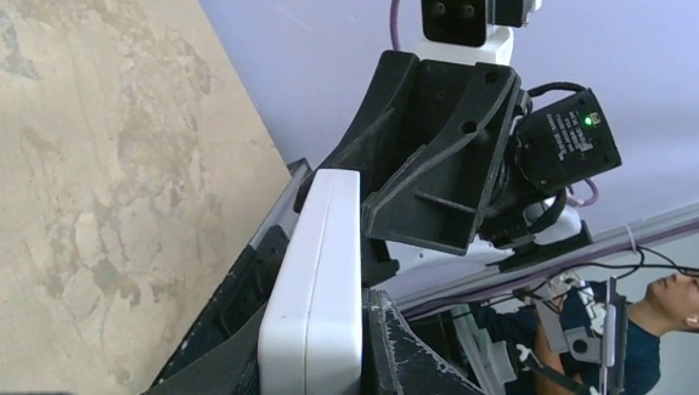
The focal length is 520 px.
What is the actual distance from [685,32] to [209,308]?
0.67m

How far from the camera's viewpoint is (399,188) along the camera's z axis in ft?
0.75

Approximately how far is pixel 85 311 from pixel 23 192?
9.2 centimetres

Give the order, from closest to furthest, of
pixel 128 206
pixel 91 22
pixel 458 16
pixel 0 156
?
1. pixel 458 16
2. pixel 0 156
3. pixel 128 206
4. pixel 91 22

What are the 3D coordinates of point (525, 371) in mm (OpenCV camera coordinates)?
(530, 523, 1540)

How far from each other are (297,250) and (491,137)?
0.557 feet

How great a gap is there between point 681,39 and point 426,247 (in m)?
0.61

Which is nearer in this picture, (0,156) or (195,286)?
(0,156)

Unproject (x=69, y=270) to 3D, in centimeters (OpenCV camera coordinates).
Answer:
(-19.7, 5.2, 36.8)

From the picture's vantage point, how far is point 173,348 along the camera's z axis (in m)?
0.43

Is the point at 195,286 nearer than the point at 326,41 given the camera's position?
Yes

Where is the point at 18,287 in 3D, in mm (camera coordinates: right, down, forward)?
(-208, 57, 328)

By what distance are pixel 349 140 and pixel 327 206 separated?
0.320 feet

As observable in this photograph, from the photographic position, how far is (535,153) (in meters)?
0.34

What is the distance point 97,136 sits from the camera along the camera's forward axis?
1.448ft

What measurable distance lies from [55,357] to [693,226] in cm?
79.9

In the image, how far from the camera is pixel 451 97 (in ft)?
0.95

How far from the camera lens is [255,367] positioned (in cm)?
9.2

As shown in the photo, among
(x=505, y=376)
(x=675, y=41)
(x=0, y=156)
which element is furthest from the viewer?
(x=505, y=376)

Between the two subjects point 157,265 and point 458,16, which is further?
point 157,265

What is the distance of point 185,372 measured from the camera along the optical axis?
8.8 cm

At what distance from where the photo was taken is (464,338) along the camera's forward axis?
57.88 inches

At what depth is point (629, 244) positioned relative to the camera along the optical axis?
75.6cm
